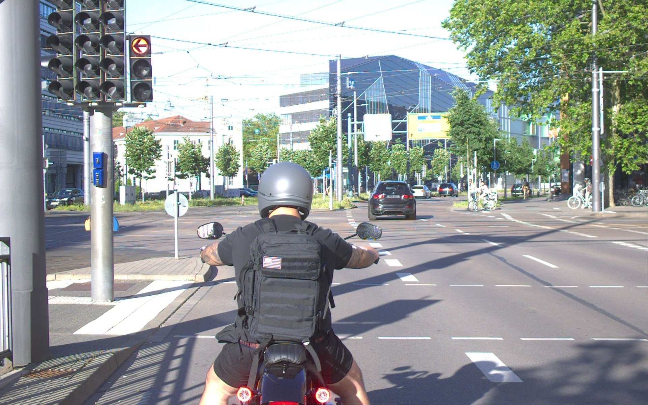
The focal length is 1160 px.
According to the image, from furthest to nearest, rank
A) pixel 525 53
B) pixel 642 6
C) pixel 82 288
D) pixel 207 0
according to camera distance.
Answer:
pixel 525 53 > pixel 642 6 > pixel 207 0 > pixel 82 288

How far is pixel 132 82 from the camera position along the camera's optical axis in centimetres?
1367

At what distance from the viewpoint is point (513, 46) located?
6461 cm

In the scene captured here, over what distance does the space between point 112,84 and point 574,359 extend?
6.57 metres

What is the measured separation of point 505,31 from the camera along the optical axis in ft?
215

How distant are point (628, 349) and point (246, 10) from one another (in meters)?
18.3

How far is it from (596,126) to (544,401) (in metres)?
59.4

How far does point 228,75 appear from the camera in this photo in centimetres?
4765

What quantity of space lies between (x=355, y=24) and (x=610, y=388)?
25014 millimetres

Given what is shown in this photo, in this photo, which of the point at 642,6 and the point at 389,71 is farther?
the point at 642,6

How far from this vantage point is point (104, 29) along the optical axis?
13.8m

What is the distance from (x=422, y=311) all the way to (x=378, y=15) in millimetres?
16525

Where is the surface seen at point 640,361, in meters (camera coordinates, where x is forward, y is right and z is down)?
(10.03, 2.76, 1.41)

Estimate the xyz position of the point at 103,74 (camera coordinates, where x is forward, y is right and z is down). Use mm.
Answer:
(13778, -2601, -1473)

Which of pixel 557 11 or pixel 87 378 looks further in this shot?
pixel 557 11

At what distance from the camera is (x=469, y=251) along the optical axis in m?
24.7

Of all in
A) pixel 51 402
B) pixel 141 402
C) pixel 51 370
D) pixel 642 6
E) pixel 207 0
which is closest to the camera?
pixel 51 402

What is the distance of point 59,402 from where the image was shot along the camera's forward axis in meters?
7.41

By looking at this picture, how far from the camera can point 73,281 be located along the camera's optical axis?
55.6ft

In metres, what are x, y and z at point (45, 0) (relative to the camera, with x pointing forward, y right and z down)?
(8.65, -2.07, -1.47)

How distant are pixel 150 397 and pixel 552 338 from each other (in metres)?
4.93

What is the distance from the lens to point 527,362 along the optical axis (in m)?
9.93

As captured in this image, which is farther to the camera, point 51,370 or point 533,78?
point 533,78
